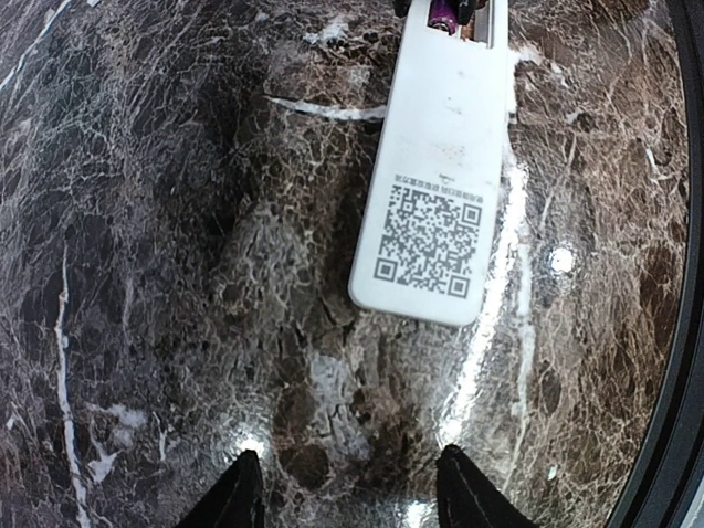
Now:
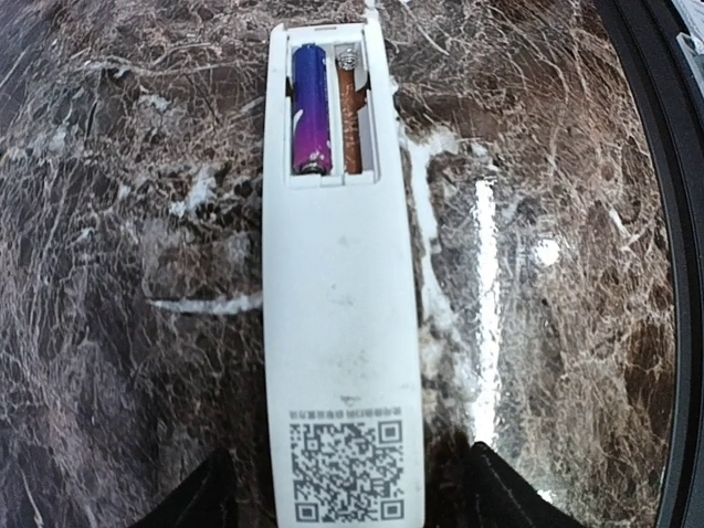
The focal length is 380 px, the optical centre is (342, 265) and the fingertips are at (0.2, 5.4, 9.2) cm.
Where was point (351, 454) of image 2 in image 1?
[437, 223]
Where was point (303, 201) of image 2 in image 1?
[435, 41]
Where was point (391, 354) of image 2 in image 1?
[483, 156]
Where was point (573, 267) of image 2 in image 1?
[612, 175]
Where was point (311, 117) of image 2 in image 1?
out of view
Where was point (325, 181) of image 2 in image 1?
[451, 37]
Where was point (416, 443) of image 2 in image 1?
[489, 231]
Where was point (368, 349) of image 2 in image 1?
[467, 147]
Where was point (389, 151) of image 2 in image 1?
[501, 35]
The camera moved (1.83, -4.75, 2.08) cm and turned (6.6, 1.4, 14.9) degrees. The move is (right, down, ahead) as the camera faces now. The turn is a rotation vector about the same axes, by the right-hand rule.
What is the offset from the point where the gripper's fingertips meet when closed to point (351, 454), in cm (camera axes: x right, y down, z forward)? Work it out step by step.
In image 1: (437, 223)
Lens distortion: too large to triangulate
Estimated depth ≈ 7.7 cm
Right of the camera ≈ 0.2 cm
Down from the camera ≈ 4.2 cm
Offset = (right, down, depth) − fingertips = (0.2, 4.2, 7.7) − (0.2, 5.4, 9.2) = (0.0, -1.2, -1.5) cm
Is that point where the fingertips would close? maybe
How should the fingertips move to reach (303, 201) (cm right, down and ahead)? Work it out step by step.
In image 1: (435, 41)
Lens distortion: too large to triangulate
Estimated depth ≈ 9.0 cm
Right of the camera = (x − centre x) × depth ÷ focal length = (303 − 342) × 9.0 ÷ 380 = -0.9 cm
Down from the camera = (y − centre y) × depth ÷ focal length = (201 − 265) × 9.0 ÷ 380 = -1.5 cm
Offset = (right, down, depth) − fingertips = (-0.9, -1.5, 9.0) − (0.2, 5.4, 9.2) = (-1.1, -6.9, -0.2) cm
Is that point where the fingertips would close? no
